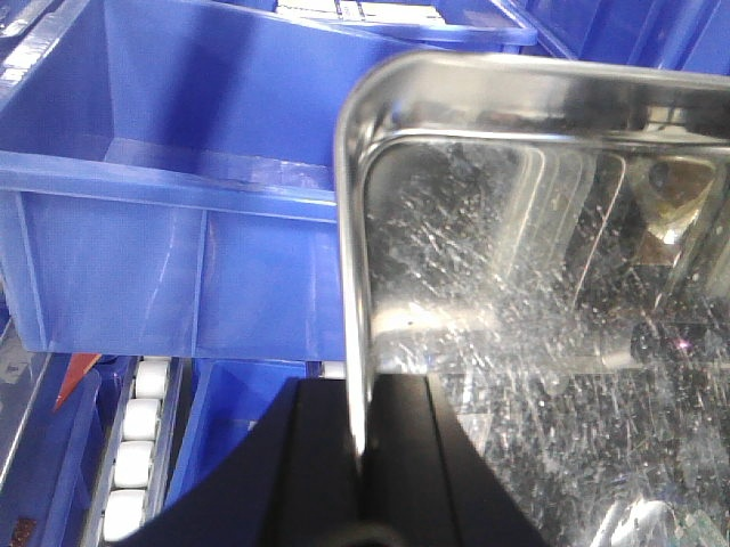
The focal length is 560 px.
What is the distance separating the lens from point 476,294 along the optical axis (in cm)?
18.6

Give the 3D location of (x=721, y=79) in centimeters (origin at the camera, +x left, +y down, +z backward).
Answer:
(-13.3, -6.1, -20.5)

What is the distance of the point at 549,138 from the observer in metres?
0.20

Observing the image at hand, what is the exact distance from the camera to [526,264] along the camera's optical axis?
195mm

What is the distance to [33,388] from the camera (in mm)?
446

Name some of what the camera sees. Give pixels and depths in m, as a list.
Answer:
- silver tray (513, 285): 0.192 m

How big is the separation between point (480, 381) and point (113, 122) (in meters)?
0.60

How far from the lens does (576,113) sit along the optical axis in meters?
0.20

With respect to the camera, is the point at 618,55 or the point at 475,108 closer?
the point at 475,108

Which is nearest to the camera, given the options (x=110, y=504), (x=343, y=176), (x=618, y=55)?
(x=343, y=176)

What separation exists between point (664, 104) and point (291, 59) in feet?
1.60

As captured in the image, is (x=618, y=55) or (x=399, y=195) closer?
(x=399, y=195)

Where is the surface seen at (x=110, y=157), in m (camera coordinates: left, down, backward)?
(0.270, -0.101, -0.629)

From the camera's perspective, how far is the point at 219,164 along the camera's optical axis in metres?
0.66

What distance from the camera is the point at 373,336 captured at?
17.4 centimetres

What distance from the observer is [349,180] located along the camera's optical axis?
0.544 feet

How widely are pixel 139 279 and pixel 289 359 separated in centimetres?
14.2

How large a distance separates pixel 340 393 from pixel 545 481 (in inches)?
4.11
